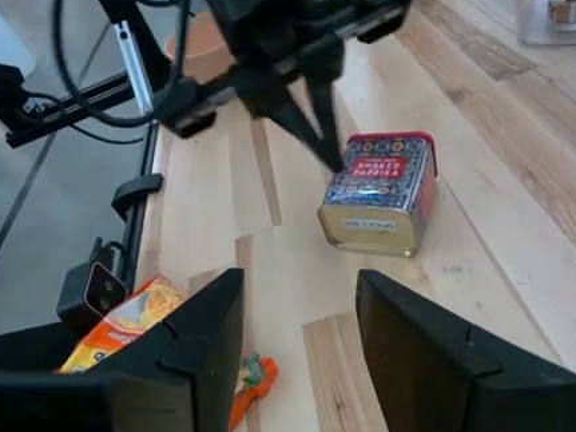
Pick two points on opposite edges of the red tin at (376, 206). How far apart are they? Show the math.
Actual span: about 9.3 cm
Edge pixels: (371, 253), (385, 132)
Span in the image = sqrt((385 - 371)^2 + (253 - 132)^2) = 122 px
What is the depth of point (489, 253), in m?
0.285
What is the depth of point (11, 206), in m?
2.505
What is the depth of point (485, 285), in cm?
27.1
